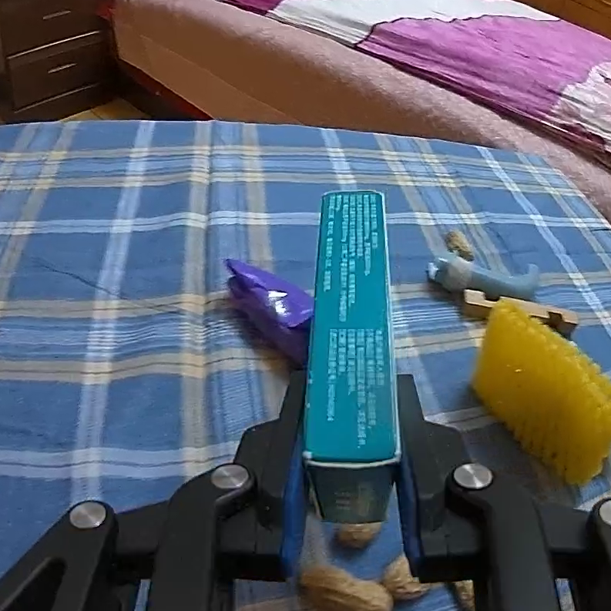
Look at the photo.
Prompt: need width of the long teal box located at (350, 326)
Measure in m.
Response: 0.020 m

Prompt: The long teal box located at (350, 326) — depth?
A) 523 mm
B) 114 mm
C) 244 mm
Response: B)

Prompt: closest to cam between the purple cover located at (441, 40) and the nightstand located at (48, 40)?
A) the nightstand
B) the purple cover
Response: B)

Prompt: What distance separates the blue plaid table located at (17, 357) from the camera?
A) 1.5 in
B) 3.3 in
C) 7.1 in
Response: C)

